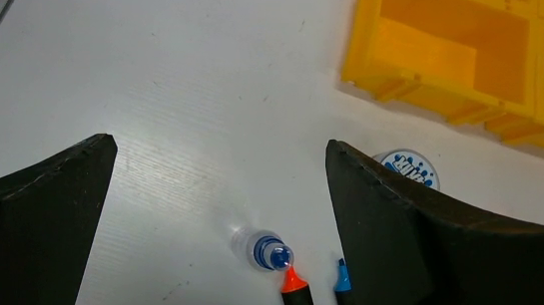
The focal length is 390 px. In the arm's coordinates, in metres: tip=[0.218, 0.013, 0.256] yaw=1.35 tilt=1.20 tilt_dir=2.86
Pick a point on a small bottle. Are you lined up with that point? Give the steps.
Small bottle: at (261, 248)
Where the gripper would land if it went straight down: (187, 197)
Offset right in the image ≈ 0.050 m
Offset up in the image ≈ -0.043 m
Image right, in the arm's axes = (cos(yaw), sin(yaw)) = (cos(1.35), sin(1.35)) = (0.219, 0.976)
Image up, in the arm's axes = (-sin(yaw), cos(yaw)) = (-0.976, 0.219)
Move = offset right · image right + offset up · image up = 0.050 · (0.219, 0.976) + (-0.043) · (-0.976, 0.219) = (0.053, 0.039) m
Target = tip + move = (0.218, 0.013) + (0.053, 0.039) = (0.271, 0.052) m
Length of the move = √(0.053² + 0.039²) = 0.066 m
Lined up (within 0.02 m)? 0.066 ≥ 0.02, so no
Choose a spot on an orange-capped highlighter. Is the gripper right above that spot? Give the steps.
Orange-capped highlighter: at (296, 293)
Where the gripper would land if it went straight down: (187, 197)
Offset right in the image ≈ 0.104 m
Offset up in the image ≈ -0.086 m
Image right, in the arm's axes = (cos(yaw), sin(yaw)) = (cos(1.35), sin(1.35)) = (0.219, 0.976)
Image up, in the arm's axes = (-sin(yaw), cos(yaw)) = (-0.976, 0.219)
Move = offset right · image right + offset up · image up = 0.104 · (0.219, 0.976) + (-0.086) · (-0.976, 0.219) = (0.107, 0.083) m
Target = tip + move = (0.218, 0.013) + (0.107, 0.083) = (0.325, 0.096) m
Length of the move = √(0.107² + 0.083²) = 0.135 m
Lined up (within 0.02 m)? 0.135 ≥ 0.02, so no
